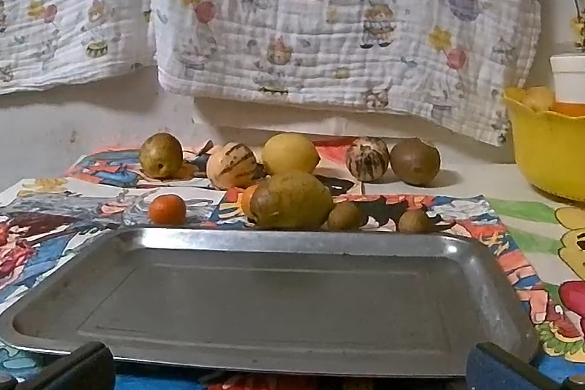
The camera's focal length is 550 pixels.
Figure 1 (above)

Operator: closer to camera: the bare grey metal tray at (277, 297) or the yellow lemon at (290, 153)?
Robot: The bare grey metal tray
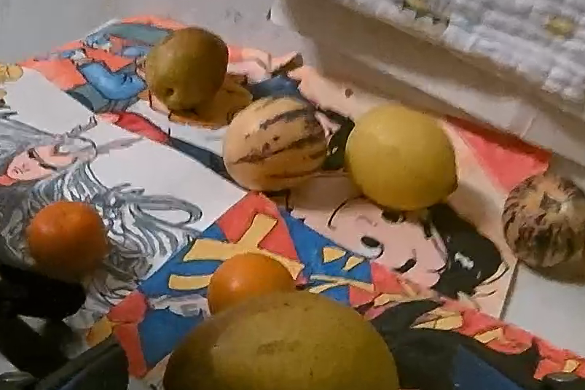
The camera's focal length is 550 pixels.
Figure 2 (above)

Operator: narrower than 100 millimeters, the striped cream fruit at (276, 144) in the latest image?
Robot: Yes
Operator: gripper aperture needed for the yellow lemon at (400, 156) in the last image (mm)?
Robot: 56 millimeters
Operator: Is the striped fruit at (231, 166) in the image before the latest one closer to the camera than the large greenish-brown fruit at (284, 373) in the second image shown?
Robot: No
